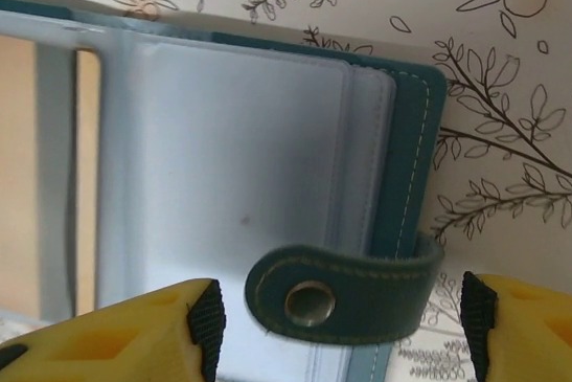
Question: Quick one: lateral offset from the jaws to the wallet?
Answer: Left: 0.020m.

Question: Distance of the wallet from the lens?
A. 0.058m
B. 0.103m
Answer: B. 0.103m

